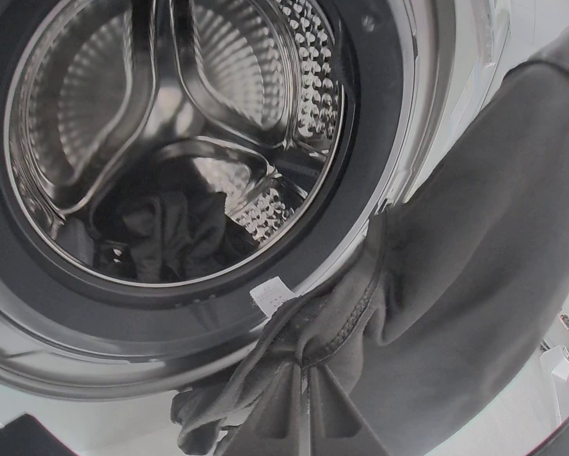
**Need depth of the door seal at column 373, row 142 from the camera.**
Roughly 0.180 m from the viewpoint.

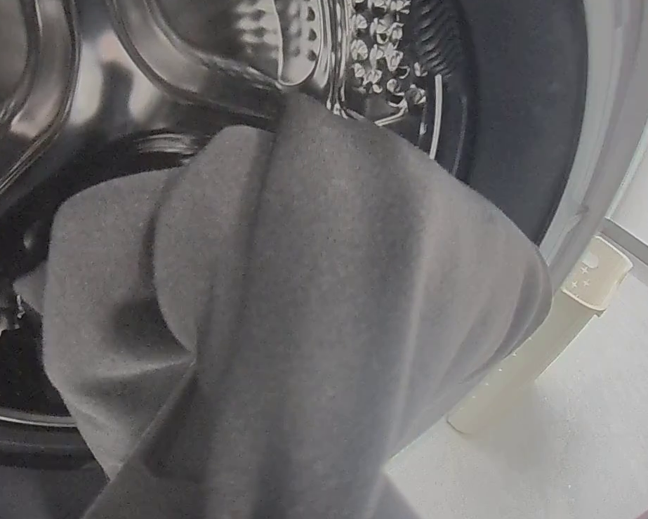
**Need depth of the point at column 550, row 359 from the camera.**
Roughly 0.564 m from the viewpoint.

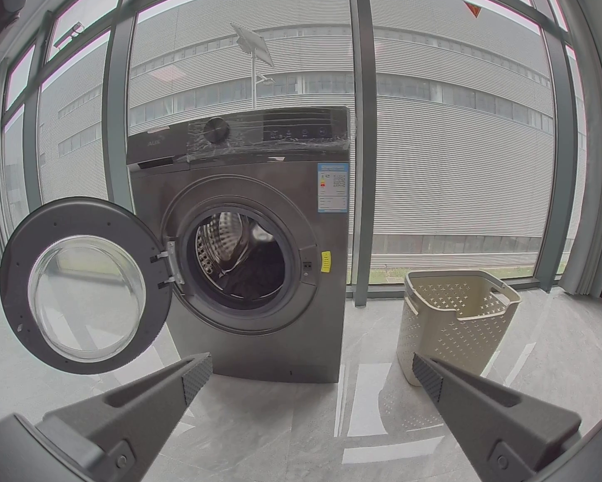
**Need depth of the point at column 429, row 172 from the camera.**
Roughly 0.984 m from the viewpoint.

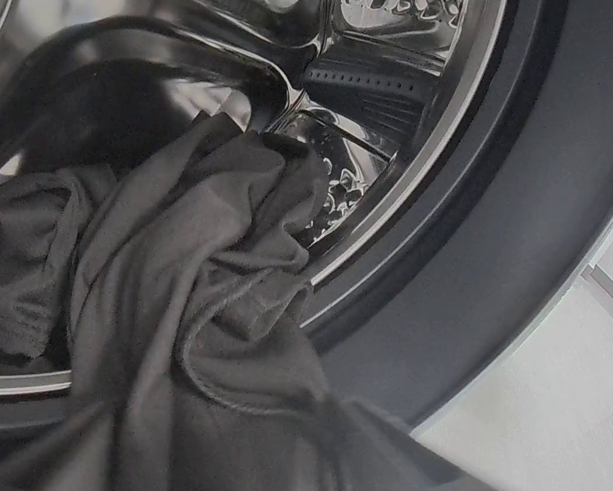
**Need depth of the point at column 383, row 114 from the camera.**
Roughly 0.242 m from the viewpoint.

